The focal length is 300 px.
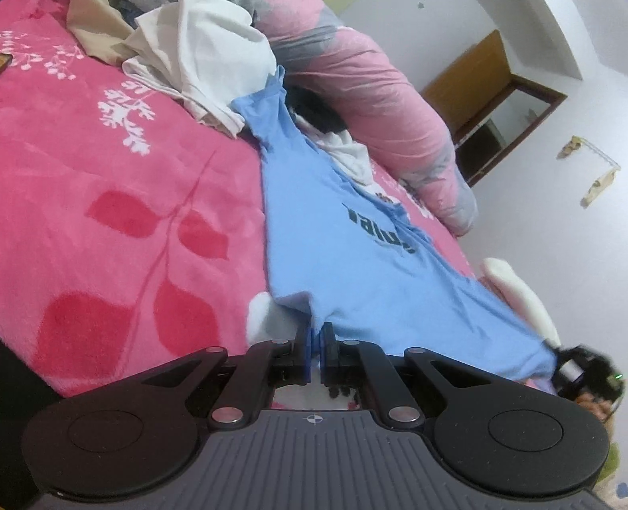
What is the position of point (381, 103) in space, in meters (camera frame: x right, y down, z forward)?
(0.188, -0.426, 0.751)

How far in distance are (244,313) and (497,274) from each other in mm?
685

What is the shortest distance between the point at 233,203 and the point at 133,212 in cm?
11.6

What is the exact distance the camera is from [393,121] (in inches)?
31.52

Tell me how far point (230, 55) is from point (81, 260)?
39.1 cm

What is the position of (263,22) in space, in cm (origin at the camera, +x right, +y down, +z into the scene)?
(-11.6, -53.1, 52.5)

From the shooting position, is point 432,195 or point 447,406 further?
point 432,195

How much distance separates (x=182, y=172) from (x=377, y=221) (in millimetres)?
379

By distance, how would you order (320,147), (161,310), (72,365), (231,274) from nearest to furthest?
(72,365) < (161,310) < (231,274) < (320,147)

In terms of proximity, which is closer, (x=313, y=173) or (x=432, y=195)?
(x=313, y=173)

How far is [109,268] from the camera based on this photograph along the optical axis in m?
0.129

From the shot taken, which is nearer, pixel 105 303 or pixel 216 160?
pixel 105 303

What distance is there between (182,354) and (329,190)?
0.396 m

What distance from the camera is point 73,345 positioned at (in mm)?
98

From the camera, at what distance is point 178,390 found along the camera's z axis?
6.8 cm

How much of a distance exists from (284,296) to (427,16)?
111.80 inches

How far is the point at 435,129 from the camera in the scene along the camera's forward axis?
2.885 feet

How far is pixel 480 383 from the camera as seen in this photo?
2.88 inches

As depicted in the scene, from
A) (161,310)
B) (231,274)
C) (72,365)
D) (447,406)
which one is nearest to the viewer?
(447,406)

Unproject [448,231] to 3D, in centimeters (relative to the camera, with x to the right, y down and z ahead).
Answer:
(58.2, -10.2, 120.9)

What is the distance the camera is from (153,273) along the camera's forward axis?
155 millimetres

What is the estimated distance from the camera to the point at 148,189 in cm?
19.5

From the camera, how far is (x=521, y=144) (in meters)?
1.830
